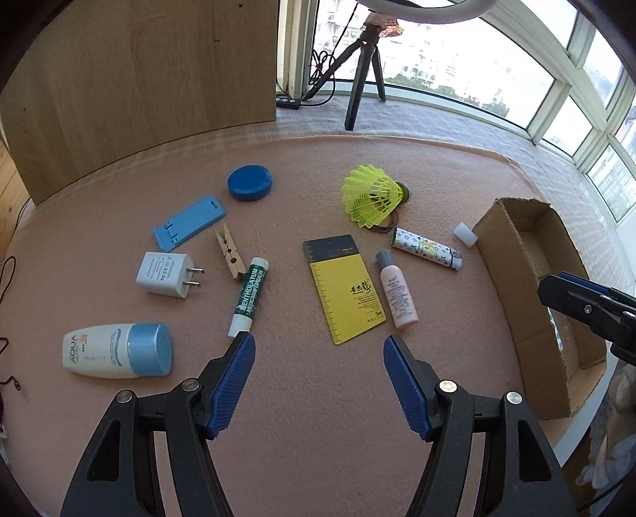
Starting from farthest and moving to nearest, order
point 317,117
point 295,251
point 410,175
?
point 317,117 → point 410,175 → point 295,251

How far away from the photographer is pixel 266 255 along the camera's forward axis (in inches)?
8.59

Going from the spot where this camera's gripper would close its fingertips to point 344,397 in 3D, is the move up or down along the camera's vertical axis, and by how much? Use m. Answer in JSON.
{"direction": "down", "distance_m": 0.063}

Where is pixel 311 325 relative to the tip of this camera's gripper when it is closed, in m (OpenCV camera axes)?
(-0.005, 0.011, 0.062)

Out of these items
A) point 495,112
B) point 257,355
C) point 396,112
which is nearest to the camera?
point 257,355

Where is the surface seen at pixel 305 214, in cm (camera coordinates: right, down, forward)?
(-1.3, -5.5, 24.5)

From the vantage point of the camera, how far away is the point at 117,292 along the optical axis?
18.3 cm

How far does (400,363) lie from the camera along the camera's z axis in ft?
0.29

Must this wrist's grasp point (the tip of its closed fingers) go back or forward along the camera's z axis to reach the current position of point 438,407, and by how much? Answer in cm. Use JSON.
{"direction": "back", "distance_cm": 6.6}

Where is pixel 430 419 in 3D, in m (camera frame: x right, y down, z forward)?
(0.035, 0.048, 0.060)

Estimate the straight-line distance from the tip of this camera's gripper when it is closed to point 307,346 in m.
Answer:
0.06

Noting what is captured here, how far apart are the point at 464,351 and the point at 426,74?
60.1 cm

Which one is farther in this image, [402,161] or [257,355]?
[402,161]

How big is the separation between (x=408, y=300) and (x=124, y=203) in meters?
0.35

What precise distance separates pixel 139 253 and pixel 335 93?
1.480 ft

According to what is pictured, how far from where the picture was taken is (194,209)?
0.23 meters

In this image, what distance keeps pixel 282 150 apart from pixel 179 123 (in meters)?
0.18

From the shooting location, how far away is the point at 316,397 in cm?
16.5

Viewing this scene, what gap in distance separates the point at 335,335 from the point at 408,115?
45.5 centimetres

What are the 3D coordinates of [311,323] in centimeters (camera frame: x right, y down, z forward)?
(-0.6, 4.4, 19.3)

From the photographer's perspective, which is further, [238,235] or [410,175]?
[410,175]

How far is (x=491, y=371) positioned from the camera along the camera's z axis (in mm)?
181

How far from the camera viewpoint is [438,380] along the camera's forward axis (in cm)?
7.7

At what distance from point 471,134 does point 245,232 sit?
21.48 inches

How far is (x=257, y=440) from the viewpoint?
0.14 m

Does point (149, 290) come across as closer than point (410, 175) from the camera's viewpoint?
Yes

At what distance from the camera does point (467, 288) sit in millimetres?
222
